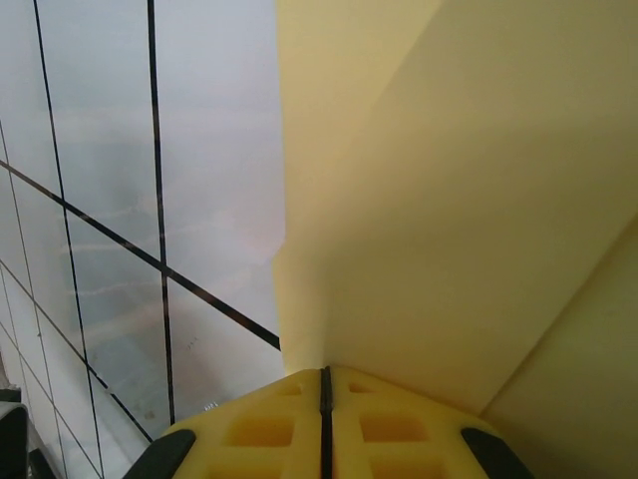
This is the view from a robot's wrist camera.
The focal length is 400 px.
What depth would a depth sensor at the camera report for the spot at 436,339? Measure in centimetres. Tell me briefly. Depth: 7.4 centimetres.
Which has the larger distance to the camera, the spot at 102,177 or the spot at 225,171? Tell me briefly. the spot at 102,177
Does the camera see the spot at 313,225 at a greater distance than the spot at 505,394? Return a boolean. true
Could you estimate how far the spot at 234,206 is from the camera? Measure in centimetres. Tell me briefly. That's 10.6 centimetres.
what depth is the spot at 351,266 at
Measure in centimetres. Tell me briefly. Maybe 8.4 centimetres.
